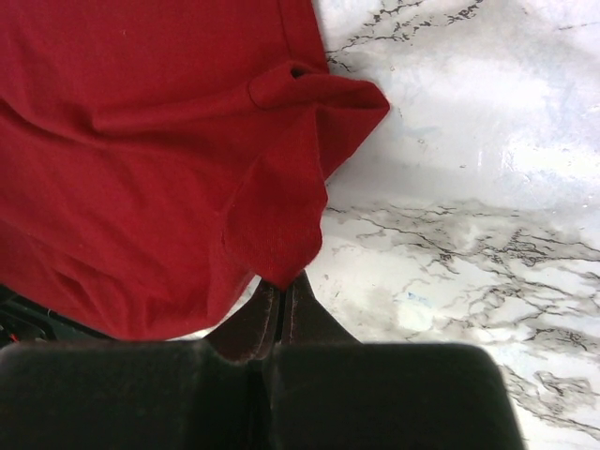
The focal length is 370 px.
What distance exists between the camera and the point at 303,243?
0.440 ft

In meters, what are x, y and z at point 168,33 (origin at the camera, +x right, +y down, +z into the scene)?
(-0.064, -0.093, 0.174)

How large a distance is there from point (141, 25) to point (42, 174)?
14.2 cm

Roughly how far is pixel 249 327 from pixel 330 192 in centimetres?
11.7

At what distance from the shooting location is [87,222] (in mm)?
263

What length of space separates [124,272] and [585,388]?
303mm

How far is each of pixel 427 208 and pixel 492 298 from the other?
61 mm

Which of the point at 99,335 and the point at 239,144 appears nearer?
the point at 239,144

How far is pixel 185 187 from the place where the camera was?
0.708 feet

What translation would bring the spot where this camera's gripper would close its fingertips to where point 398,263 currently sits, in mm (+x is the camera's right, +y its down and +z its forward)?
(58, 0, 49)

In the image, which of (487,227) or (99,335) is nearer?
(487,227)

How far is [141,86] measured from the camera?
7.63 inches

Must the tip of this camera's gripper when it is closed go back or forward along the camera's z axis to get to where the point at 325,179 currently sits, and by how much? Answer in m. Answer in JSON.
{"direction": "forward", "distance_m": 0.028}

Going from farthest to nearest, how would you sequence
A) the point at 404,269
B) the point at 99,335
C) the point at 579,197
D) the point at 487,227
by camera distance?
the point at 99,335 → the point at 404,269 → the point at 487,227 → the point at 579,197

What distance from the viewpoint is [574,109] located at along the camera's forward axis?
0.13 meters

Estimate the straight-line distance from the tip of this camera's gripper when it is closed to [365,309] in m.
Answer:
0.09

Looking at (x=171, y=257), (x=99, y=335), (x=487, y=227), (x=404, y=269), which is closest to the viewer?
(x=487, y=227)

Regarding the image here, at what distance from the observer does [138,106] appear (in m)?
0.20

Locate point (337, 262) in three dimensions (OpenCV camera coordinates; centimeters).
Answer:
(2.0, 2.0, 21.4)

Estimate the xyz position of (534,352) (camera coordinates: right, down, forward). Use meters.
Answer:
(0.125, 0.068, 0.195)

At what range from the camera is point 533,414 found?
21.9 cm

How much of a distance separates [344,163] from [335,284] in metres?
0.08

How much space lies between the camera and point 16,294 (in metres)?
0.39

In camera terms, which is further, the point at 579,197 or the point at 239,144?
the point at 239,144

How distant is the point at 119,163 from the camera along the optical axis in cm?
22.3

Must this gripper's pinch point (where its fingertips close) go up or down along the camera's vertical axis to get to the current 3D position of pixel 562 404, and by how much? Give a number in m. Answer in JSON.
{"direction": "down", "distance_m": 0.081}

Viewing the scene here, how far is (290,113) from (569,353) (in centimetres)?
18.6
